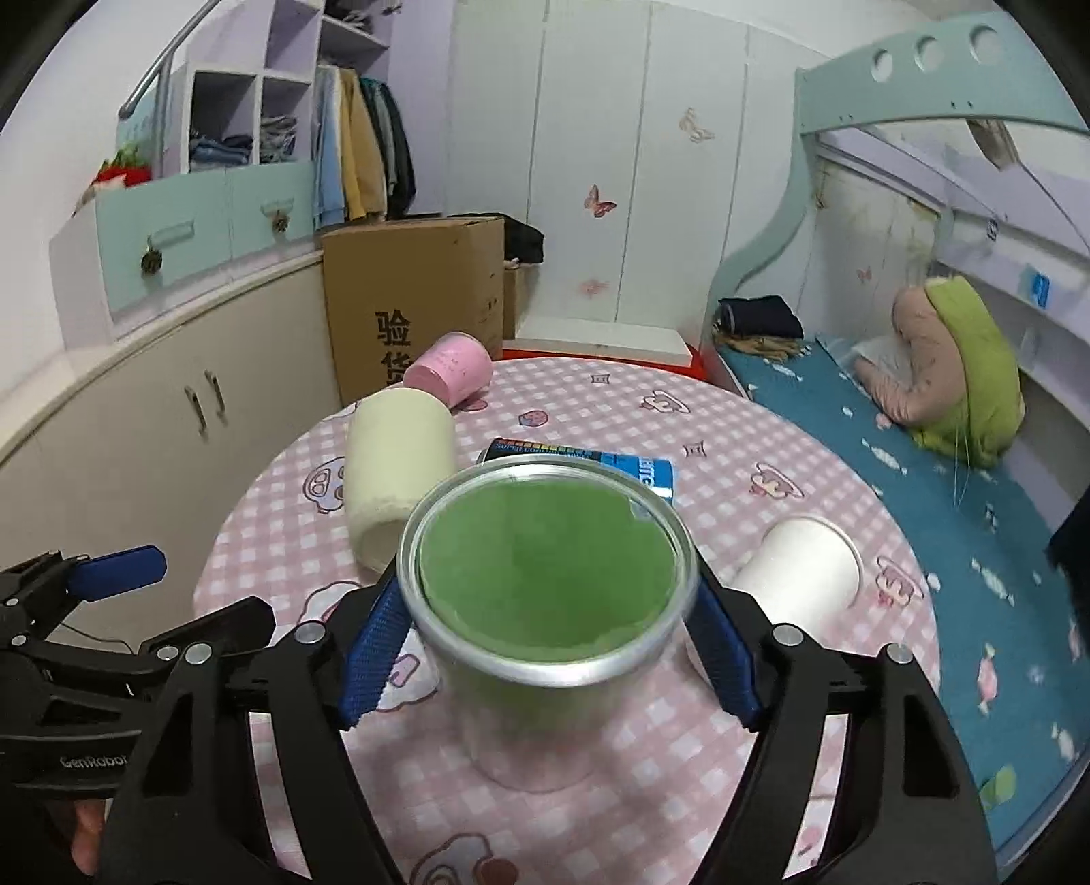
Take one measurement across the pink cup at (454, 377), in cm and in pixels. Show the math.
Physical span ~ 6.0 cm
Edge pixels: (428, 348), (471, 395)
Span in pixels = sqrt((471 - 428)**2 + (395 - 348)**2) = 64 px
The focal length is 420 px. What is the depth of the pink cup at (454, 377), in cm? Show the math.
Distance = focal length * physical span / span in pixels = 420 * 6.0 / 64 = 39.4 cm
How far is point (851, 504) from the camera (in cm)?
30.6
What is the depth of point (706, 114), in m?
1.158
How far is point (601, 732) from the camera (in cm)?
10.1
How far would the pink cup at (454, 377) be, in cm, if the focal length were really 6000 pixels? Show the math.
Distance = focal length * physical span / span in pixels = 6000 * 6.0 / 64 = 562.5 cm
